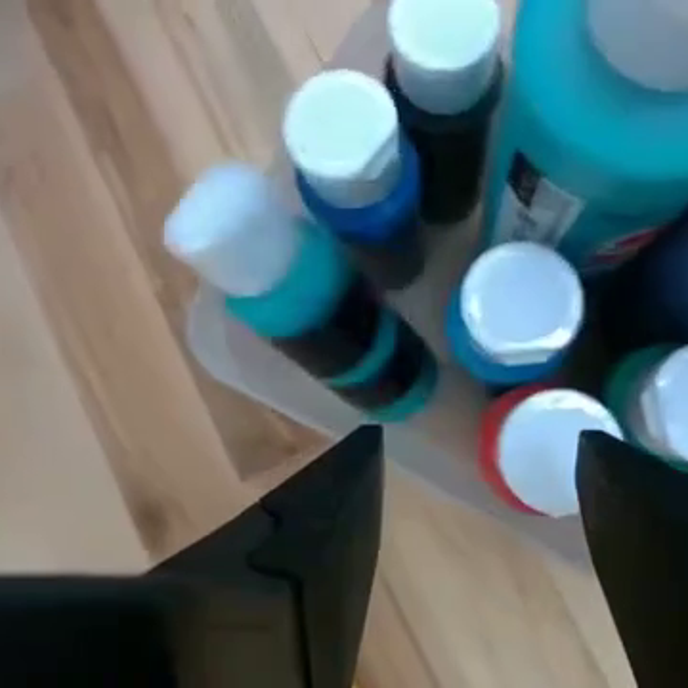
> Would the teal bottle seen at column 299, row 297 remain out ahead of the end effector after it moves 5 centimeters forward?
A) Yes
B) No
B
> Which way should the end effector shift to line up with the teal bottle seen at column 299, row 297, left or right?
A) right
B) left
B
